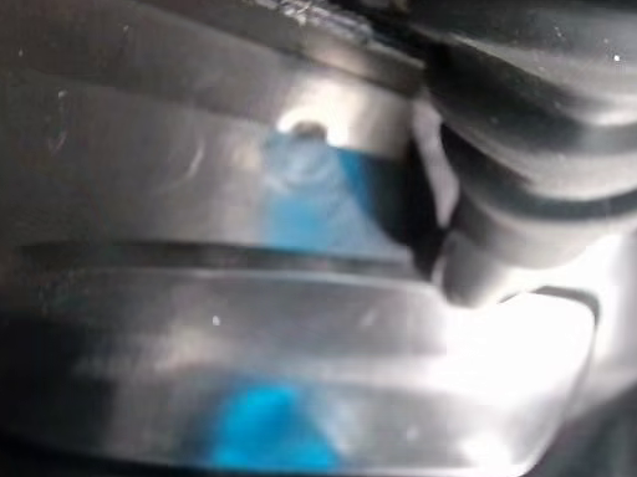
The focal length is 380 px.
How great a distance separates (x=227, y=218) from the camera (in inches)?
3.71

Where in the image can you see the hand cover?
(550, 78)

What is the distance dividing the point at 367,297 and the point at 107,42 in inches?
3.34

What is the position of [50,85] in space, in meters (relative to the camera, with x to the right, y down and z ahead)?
(-0.054, -0.031, 0.080)

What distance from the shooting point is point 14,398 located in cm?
9.5

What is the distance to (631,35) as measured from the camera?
4.6 cm

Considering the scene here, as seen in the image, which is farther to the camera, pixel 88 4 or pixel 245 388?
pixel 245 388

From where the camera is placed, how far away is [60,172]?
85 mm

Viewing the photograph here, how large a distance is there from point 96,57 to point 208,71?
0.022 meters

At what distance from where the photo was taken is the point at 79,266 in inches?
3.58

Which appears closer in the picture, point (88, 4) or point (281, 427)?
point (88, 4)

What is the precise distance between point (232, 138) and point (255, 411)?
0.244 ft

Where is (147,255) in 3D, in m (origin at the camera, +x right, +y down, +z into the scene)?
(-0.041, 0.004, 0.093)

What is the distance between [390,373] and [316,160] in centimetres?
6.7

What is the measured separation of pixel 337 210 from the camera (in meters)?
0.099

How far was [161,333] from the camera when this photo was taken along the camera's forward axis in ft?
0.319

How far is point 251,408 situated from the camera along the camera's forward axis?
10.7cm
